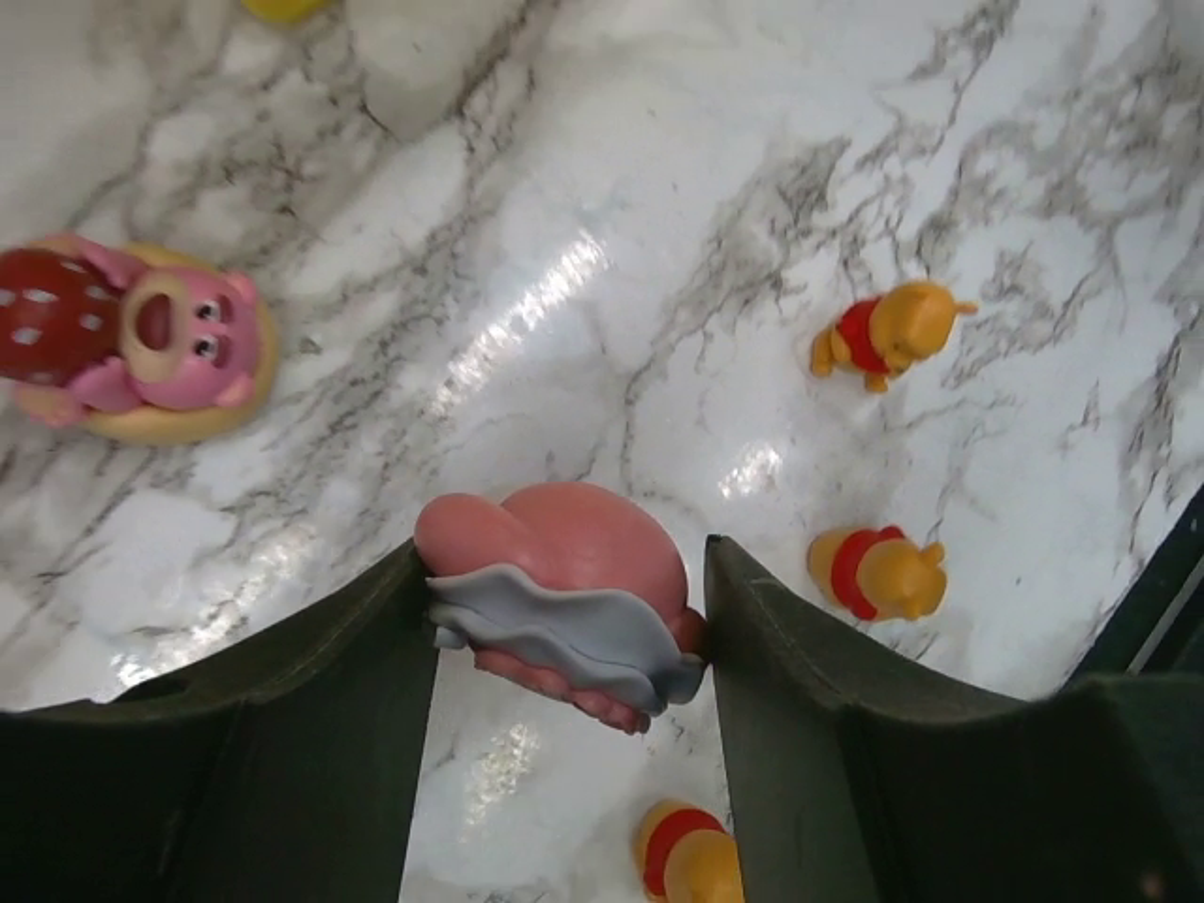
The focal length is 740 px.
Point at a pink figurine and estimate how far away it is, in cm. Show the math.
Pixel: (557, 582)
Edges: (416, 523), (698, 648)
Span in the image = √((698 − 416)² + (648 − 523)²) = 308 px
True span ≈ 5.4 cm
Depth = focal length × true span / span in the image = 740 × 5.4 / 308 = 13.0 cm
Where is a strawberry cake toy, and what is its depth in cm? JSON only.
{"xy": [143, 347], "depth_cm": 17.6}
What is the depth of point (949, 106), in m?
0.291
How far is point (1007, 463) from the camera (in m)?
0.282
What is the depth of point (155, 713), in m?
0.061
